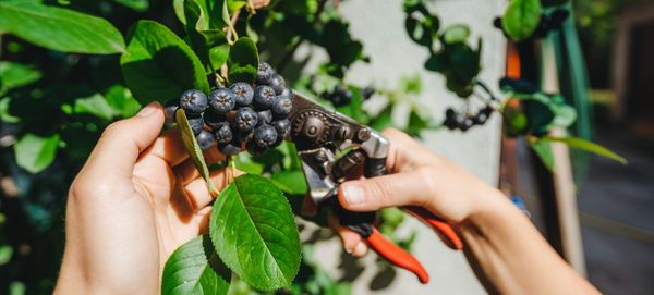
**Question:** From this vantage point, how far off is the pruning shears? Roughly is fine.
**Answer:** 0.45 metres

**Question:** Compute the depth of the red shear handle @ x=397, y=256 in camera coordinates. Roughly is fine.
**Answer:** 0.47 metres

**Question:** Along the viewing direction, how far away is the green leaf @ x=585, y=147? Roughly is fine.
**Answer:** 0.45 metres

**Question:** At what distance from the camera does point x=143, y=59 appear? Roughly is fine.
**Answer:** 0.36 metres

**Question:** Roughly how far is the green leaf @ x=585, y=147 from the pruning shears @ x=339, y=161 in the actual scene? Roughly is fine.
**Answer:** 0.18 metres

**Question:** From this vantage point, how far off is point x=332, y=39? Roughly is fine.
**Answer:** 0.49 metres

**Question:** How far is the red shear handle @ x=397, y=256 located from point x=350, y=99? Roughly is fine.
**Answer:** 0.13 metres

